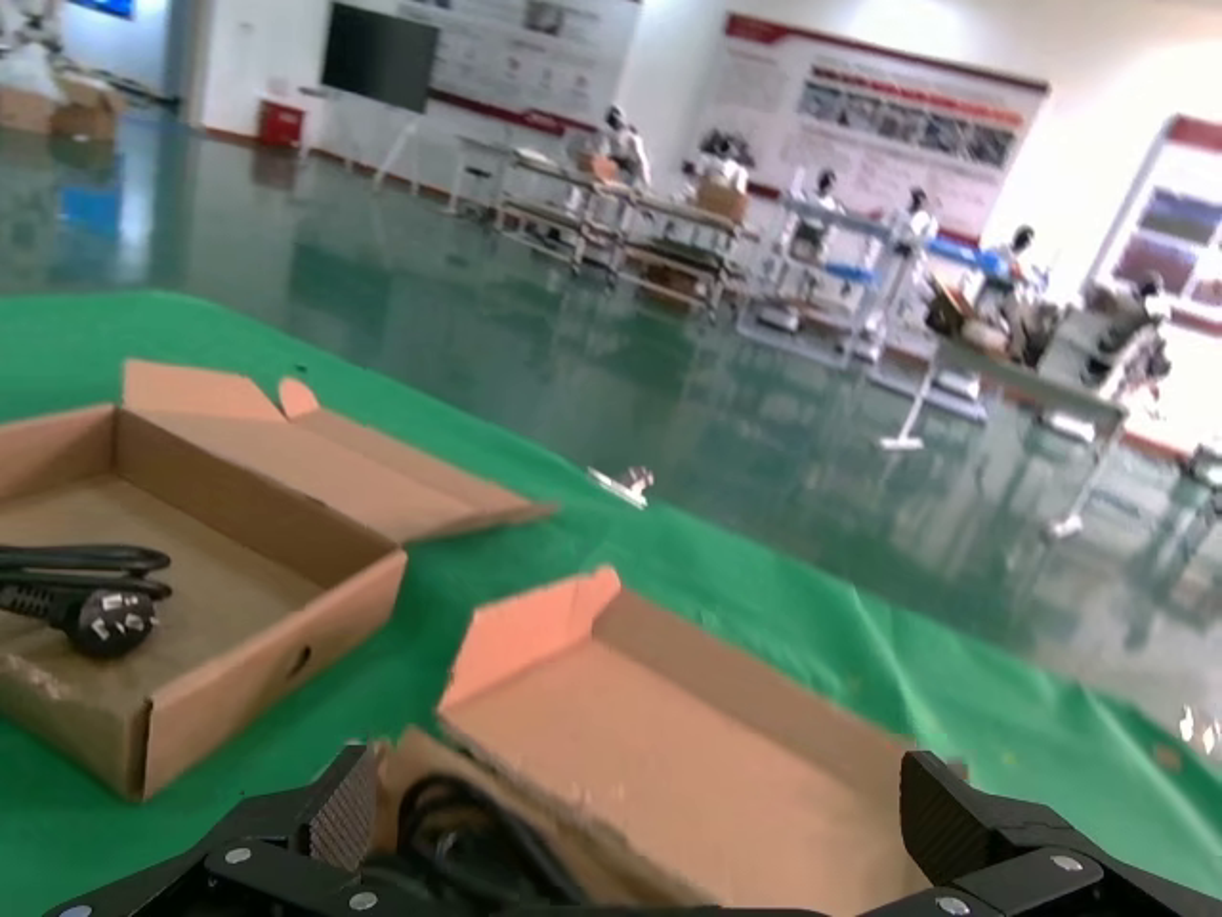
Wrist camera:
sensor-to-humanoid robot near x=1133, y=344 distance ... 96 inches
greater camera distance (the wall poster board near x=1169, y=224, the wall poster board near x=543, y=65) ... The wall poster board near x=543, y=65
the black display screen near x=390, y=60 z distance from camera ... 208 inches
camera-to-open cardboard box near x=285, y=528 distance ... 18 inches
